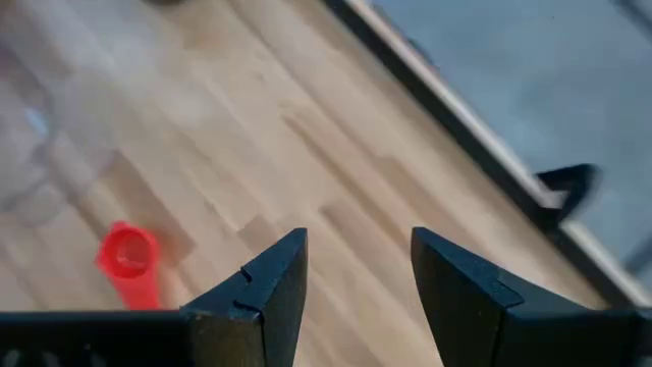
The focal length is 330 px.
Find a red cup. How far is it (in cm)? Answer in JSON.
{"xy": [127, 256], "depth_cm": 38.9}
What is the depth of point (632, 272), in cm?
122.7
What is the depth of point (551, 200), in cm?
38.9
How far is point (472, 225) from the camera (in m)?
0.401
